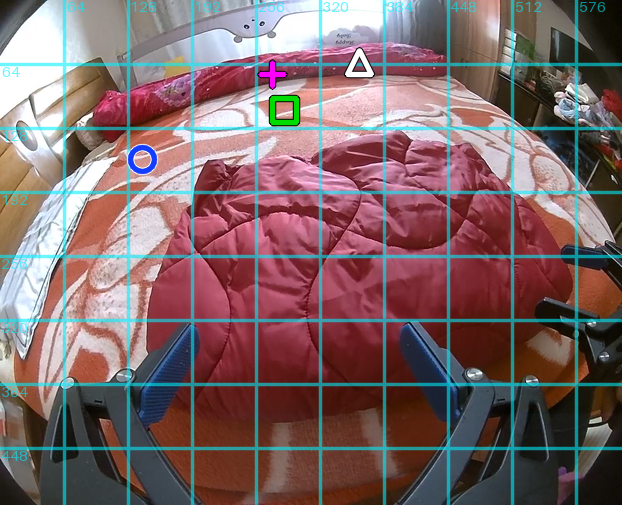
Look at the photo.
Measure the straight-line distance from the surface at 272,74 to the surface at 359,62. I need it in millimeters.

Measured point to point, the surface at 272,74 and the surface at 359,62 are 393 mm apart.

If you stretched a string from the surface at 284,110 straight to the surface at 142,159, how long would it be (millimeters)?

Going straight from the surface at 284,110 to the surface at 142,159 covers 463 mm.

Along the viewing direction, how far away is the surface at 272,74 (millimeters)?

The depth of the surface at 272,74 is 804 mm.

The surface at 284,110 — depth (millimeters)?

The depth of the surface at 284,110 is 613 mm.

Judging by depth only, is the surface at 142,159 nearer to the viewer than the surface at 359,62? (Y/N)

Y.

